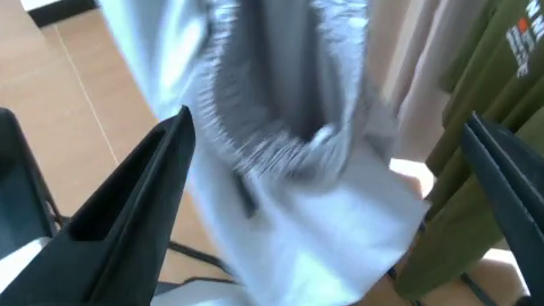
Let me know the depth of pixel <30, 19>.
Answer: Approx. 68.0 in.
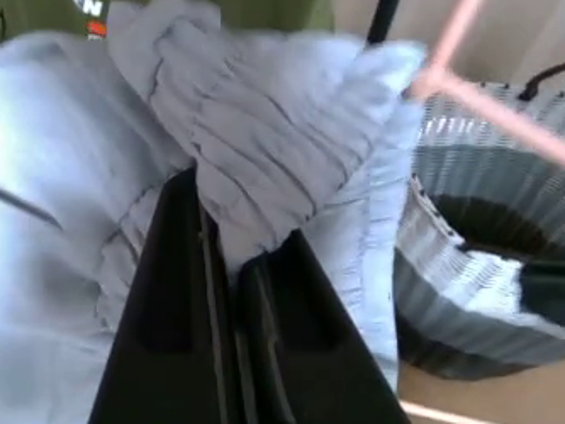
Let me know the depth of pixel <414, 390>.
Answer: Approx. 45.9 in.
